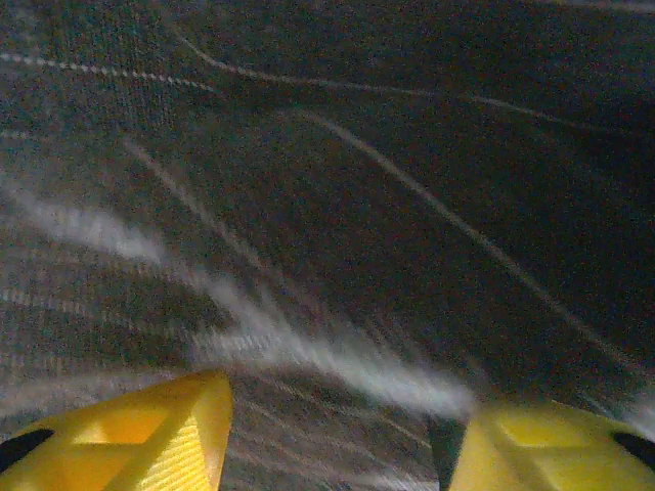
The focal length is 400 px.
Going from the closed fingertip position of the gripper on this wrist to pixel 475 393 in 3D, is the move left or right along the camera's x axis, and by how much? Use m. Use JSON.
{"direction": "right", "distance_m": 0.028}

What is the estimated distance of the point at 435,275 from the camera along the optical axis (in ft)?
0.268

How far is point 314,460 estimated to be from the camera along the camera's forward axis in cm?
10.6

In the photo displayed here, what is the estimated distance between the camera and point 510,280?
0.082 metres

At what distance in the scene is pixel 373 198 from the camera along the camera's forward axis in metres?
0.080

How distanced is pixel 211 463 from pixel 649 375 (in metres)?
0.093

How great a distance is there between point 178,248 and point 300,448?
6.1 centimetres

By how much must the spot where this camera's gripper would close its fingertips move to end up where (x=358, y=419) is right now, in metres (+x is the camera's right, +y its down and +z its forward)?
(0.007, 0.009, 0.003)

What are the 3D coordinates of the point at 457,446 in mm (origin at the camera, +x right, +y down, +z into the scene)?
(26, 40, 80)

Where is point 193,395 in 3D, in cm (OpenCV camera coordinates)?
(-2.5, 2.9, 7.6)

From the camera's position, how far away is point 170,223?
8.5 cm

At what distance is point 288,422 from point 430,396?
3.7cm

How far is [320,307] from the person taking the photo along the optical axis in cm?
8.4

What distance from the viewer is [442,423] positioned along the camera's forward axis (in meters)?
0.085

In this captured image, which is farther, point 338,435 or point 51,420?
point 338,435

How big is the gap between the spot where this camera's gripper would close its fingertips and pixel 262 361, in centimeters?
1.8

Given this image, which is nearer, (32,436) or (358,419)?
(32,436)

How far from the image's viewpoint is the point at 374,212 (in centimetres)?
8.0

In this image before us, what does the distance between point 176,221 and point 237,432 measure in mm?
58

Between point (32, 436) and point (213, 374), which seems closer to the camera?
point (32, 436)

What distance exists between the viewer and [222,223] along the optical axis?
8.3 centimetres

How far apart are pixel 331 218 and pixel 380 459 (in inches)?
2.63

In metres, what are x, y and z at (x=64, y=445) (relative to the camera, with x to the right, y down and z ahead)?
(-0.040, 0.030, 0.061)
